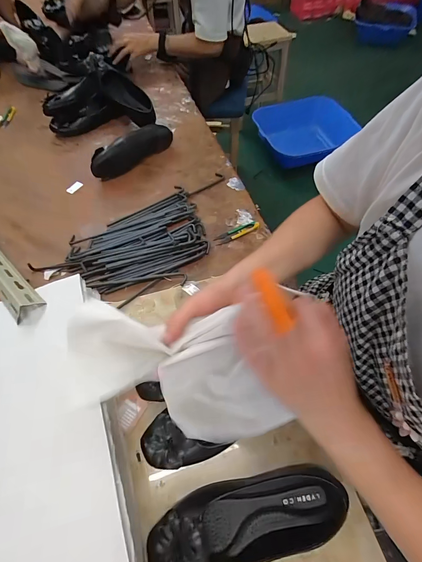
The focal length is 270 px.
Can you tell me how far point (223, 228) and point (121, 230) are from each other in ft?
0.725

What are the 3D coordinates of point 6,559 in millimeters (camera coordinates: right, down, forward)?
(-209, 285, 280)

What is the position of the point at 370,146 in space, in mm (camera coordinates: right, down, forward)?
(170, -143, 292)

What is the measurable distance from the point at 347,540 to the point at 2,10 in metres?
1.817

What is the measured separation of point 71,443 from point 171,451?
0.131 m

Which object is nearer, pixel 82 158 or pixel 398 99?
pixel 398 99

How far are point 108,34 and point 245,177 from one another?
3.044ft

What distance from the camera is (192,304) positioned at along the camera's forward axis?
0.322 m

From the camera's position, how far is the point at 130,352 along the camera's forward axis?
0.989 feet

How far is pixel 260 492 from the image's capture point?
1.170 ft

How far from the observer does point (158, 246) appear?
54.9 cm

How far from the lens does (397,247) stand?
24.3 cm

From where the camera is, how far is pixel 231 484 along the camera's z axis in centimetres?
36.4

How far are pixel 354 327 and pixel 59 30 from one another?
4.755ft

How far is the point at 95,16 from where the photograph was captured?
879 millimetres

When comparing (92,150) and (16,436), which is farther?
(92,150)

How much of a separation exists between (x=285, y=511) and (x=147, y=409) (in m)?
0.223

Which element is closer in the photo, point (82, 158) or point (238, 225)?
point (238, 225)

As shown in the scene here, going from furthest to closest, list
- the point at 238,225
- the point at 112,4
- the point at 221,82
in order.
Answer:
the point at 221,82 → the point at 112,4 → the point at 238,225

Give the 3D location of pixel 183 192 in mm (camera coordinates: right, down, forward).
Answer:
(-66, -213, 662)

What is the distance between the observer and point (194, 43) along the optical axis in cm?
88.5

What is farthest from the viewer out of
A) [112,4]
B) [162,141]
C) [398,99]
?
[112,4]

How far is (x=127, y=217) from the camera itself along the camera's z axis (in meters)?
0.625
